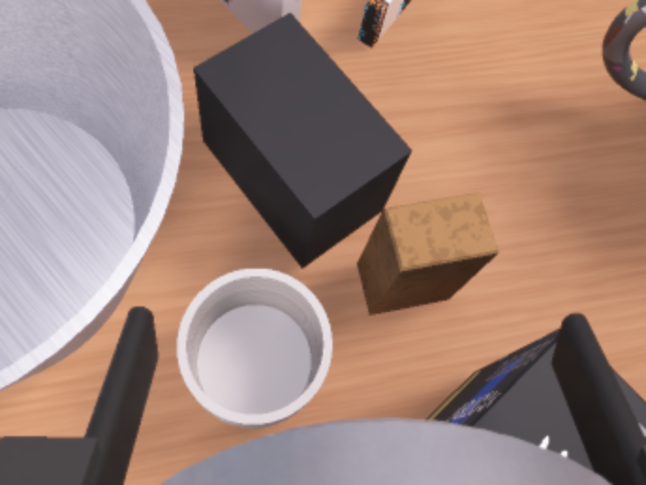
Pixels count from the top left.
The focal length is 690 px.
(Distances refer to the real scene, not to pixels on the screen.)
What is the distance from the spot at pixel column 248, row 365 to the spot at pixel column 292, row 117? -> 84 mm
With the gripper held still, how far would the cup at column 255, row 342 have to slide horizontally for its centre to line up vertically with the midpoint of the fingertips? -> 23 mm
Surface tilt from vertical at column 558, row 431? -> 90 degrees
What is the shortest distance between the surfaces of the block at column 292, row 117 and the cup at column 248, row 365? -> 15 mm
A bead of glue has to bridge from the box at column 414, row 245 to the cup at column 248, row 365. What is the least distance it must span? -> 21 mm
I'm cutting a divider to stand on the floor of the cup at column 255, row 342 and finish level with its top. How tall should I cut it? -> 31 mm
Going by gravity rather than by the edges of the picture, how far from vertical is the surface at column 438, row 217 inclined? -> 90 degrees
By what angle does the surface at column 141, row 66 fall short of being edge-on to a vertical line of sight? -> 15 degrees
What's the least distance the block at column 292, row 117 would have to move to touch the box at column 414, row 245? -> 10 mm
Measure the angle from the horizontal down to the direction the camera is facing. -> 70 degrees
